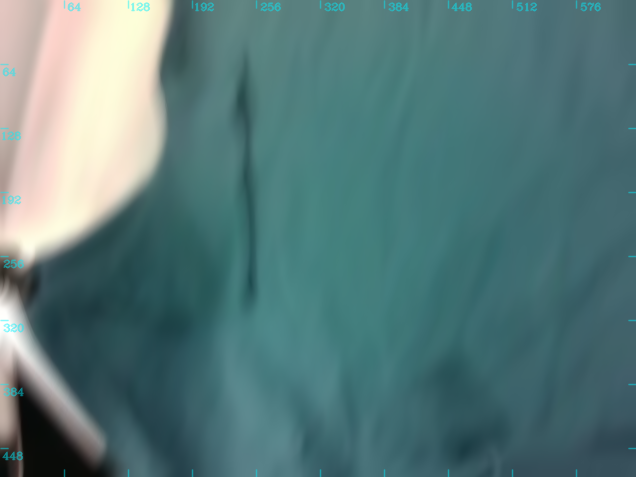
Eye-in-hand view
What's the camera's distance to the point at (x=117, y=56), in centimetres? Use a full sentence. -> The camera is separated from the point at (x=117, y=56) by 62.0 centimeters.
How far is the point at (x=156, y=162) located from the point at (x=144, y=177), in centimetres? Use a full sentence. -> The real-world distance between the point at (x=156, y=162) and the point at (x=144, y=177) is approximately 2.0 centimeters.
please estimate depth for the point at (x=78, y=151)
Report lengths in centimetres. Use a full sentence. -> The camera sees the point at (x=78, y=151) at a depth of 65.3 centimeters.
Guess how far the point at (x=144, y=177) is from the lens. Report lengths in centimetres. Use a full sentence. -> In camera coordinates, the point at (x=144, y=177) has a depth of 54.0 centimeters.
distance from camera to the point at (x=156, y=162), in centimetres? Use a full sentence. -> Relative to the camera, the point at (x=156, y=162) sits at a depth of 53.2 centimeters.
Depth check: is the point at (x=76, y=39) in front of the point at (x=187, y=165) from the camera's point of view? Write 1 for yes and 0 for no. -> 0
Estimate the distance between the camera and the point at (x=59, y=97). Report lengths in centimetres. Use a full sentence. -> The distance from the camera to the point at (x=59, y=97) is 71.2 centimeters.
